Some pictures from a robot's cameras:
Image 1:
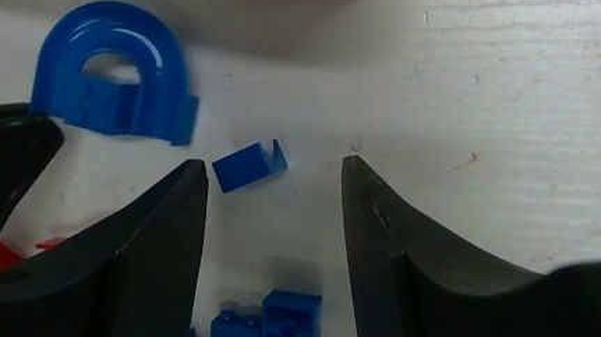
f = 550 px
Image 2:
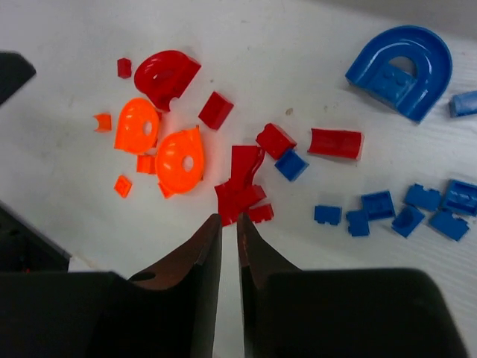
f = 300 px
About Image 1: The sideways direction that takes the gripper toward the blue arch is left.
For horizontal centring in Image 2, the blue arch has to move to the left.
